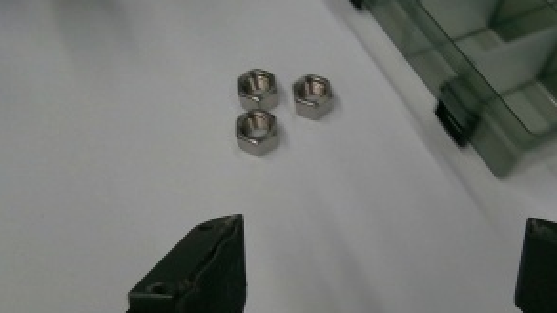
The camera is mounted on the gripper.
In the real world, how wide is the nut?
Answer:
2.2 cm
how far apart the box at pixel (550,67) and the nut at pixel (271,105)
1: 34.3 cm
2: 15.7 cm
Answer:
2: 15.7 cm
